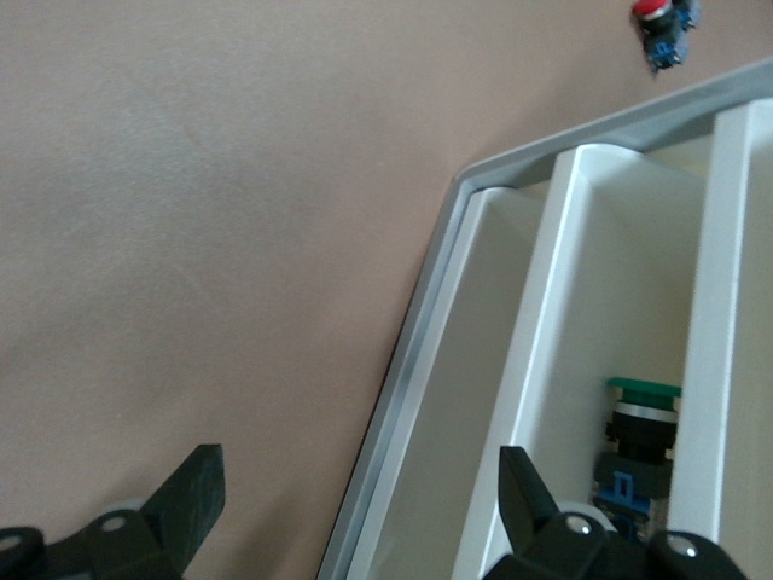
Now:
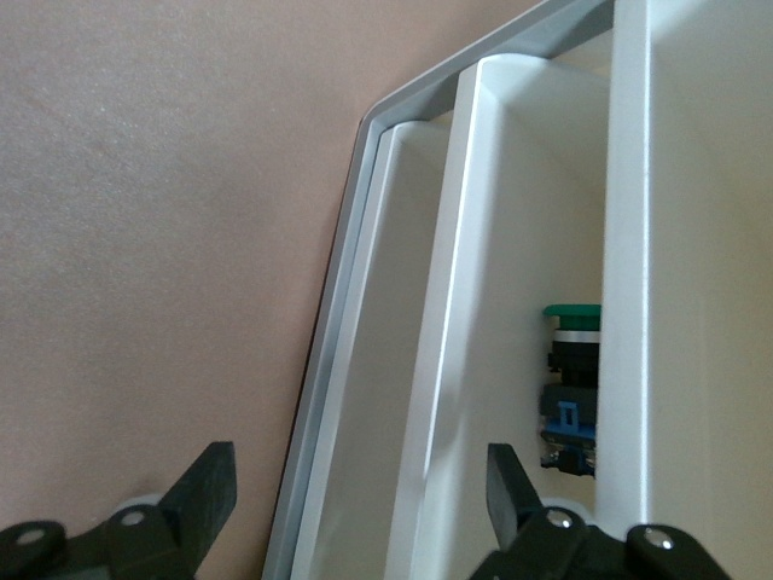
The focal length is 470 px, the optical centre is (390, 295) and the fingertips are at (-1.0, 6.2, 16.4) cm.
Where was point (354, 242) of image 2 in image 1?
[435, 290]
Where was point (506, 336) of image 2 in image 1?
[571, 400]
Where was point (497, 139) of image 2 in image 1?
[585, 218]
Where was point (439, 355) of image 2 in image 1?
[516, 411]
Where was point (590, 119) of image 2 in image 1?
[675, 212]
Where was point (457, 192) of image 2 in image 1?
[547, 261]
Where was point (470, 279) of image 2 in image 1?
[550, 344]
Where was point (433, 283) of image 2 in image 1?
[516, 343]
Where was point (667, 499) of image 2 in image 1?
out of view
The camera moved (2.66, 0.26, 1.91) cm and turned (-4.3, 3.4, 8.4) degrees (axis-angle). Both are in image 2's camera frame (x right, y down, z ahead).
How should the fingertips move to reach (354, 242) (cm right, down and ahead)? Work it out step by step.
Same point in image 1: (435, 290)
Lens distortion: small
With the camera's turn undone = (435, 290) rotated by (4.3, -3.4, -8.4) degrees = (403, 250)
Parallax in x = 403 - 354 = 49 px
Pixels from centre = 403 - 390 = 13 px
Depth = (focal length * move right - pixels from centre * move ahead) / parallax = (470 * 2.66 - 13 * 1.91) / 49 = (1250.2 - 24.83) / 49 = 1225.37 / 49 = 25.0 cm
Right of the camera = (x - centre x) * depth / focal length = (354 - 390) * 25.0 / 470 = -1.9 cm
Down from the camera = (y - centre y) * depth / focal length = (242 - 295) * 25.0 / 470 = -2.8 cm
From the fingertips = (right, down, depth) - fingertips = (-1.9, -2.8, 25.0) - (-1.0, 6.2, 16.4) = (-0.9, -9.0, 8.6) cm
Between the fingers? no
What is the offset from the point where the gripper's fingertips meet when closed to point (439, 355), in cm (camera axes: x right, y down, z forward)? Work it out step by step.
Same point in image 1: (516, 411)
Lens distortion: small
With the camera's turn undone = (516, 411) rotated by (4.3, -3.4, -8.4) degrees = (498, 356)
Parallax in x = 498 - 439 = 59 px
Pixels from centre = 498 - 390 = 108 px
Depth = (focal length * move right - pixels from centre * move ahead) / parallax = (470 * 2.66 - 108 * 1.91) / 59 = (1250.2 - 206.28) / 59 = 1043.92 / 59 = 17.7 cm
Right of the camera = (x - centre x) * depth / focal length = (439 - 390) * 17.7 / 470 = 1.8 cm
Down from the camera = (y - centre y) * depth / focal length = (355 - 295) * 17.7 / 470 = 2.3 cm
From the fingertips = (right, down, depth) - fingertips = (1.8, 2.3, 17.7) - (-1.0, 6.2, 16.4) = (2.8, -3.9, 1.3) cm
Between the fingers? no
